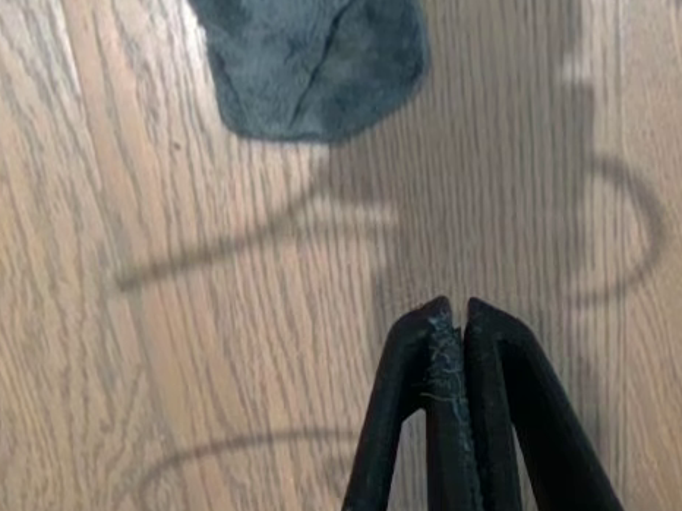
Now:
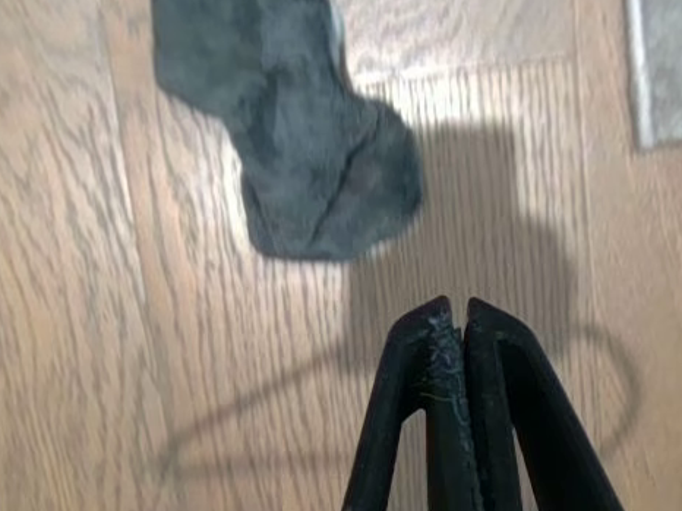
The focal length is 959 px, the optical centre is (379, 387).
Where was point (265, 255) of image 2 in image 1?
[239, 135]
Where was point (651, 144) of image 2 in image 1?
out of view
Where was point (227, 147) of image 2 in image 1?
[186, 6]
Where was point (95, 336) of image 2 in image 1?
[47, 228]
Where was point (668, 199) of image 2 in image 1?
out of view
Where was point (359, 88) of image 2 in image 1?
out of view
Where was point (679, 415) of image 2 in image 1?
out of view
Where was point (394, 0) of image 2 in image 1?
out of view
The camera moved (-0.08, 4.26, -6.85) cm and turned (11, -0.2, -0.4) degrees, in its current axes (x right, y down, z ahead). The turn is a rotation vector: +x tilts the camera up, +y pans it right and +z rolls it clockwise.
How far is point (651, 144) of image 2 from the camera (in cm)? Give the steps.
Match in image 1: out of view, so can't triangulate
Depth by eye: about 52.3 cm
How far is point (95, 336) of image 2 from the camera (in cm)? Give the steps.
Match in image 1: (47, 228)
Lens distortion: small
Corrected for the turn = (47, 228) rotated by (-11, 0.2, 0.4) degrees = (56, 411)
Parallax in y = 411 - 336 = 75 px
Pixels from centre = 411 - 387 = 24 px
Depth = (focal length * move down - pixels from centre * move ahead) / parallax = (959 * 4.26 - 24 * (-6.85)) / 75 = (4085.34 - (-164.4)) / 75 = 4249.74 / 75 = 56.7 cm
